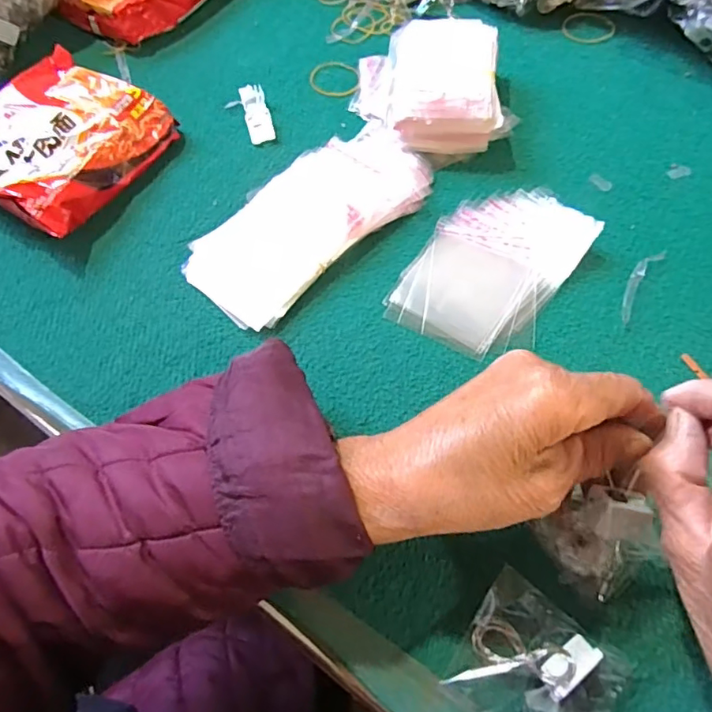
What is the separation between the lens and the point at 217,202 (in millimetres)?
399

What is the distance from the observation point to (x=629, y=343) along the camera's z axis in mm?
336

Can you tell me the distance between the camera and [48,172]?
376mm

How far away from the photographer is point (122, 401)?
331 millimetres

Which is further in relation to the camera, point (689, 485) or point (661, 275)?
point (661, 275)

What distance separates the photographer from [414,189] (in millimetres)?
381

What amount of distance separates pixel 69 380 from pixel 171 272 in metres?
0.096

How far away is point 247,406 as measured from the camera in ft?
0.791

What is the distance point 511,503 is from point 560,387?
0.162ft

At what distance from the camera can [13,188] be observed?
1.190 ft

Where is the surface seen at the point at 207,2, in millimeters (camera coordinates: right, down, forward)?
(-148, -353, 505)

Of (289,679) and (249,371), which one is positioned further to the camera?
(289,679)

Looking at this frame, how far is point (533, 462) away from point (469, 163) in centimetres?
26.4

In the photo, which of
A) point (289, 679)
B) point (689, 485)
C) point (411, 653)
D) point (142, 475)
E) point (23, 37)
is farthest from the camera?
point (23, 37)

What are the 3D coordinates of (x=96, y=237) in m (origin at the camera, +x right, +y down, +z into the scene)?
(-0.192, -0.089, 0.387)

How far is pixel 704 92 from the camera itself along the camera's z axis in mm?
427

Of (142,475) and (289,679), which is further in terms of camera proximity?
(289,679)

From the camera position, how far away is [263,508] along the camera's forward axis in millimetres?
223

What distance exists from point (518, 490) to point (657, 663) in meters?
0.128

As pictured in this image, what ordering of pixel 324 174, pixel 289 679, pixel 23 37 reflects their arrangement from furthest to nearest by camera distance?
1. pixel 23 37
2. pixel 289 679
3. pixel 324 174

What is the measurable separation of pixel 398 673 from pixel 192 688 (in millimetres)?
211

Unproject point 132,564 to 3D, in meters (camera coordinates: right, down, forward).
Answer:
(-0.095, 0.087, 0.234)

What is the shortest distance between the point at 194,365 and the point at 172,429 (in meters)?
0.085
